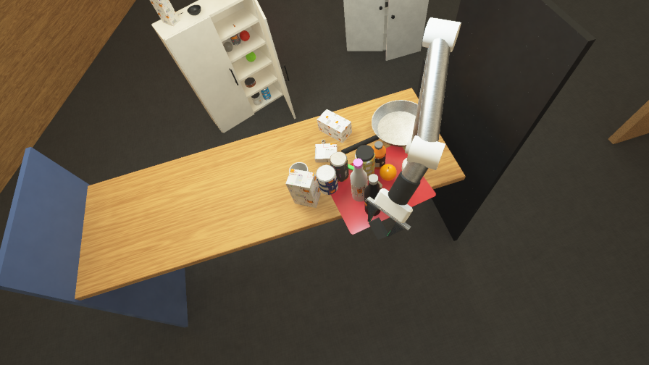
- the spot at pixel x=345, y=228/the box at x=335, y=125 farther from lens: The spot at pixel x=345, y=228
- which farther the bottle at x=379, y=155 vs the spot at pixel x=457, y=132: The spot at pixel x=457, y=132
- depth at the spot at pixel x=422, y=238: 6.6 feet
- closer to camera (the spot at pixel x=340, y=143 vs the spot at pixel x=539, y=148): The spot at pixel x=340, y=143
- sensor-to-spot at pixel x=404, y=135 distance: 4.5 feet
- the spot at pixel x=539, y=148 / the bottle at x=379, y=155 distance: 5.3 feet
- depth reading for the spot at pixel x=374, y=197: 3.5 feet
- distance the spot at pixel x=404, y=135 to the box at x=335, y=125: 1.0 feet
